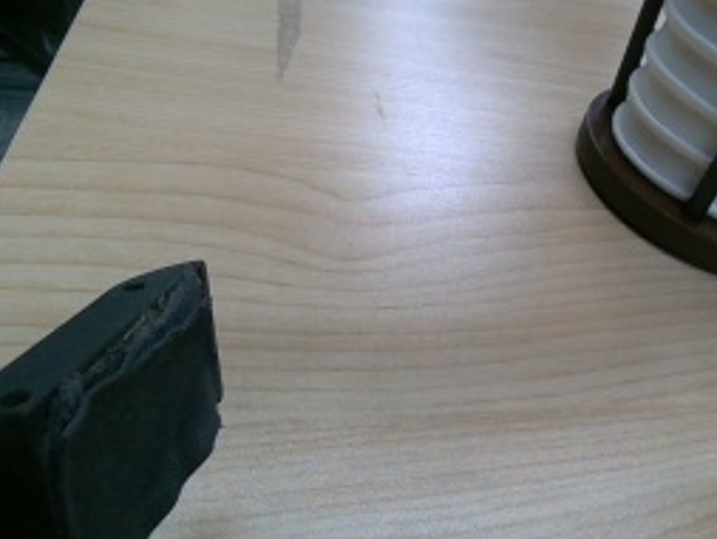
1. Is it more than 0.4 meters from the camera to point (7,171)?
No
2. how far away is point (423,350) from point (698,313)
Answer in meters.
Around 0.086 meters.
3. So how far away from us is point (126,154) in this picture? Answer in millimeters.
Somewhere near 187 millimeters.
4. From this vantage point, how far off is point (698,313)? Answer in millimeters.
I'd say 168 millimeters.
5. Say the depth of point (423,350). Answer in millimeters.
It's about 149 millimeters away.
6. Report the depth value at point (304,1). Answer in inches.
It's roughly 10.8 inches from the lens.
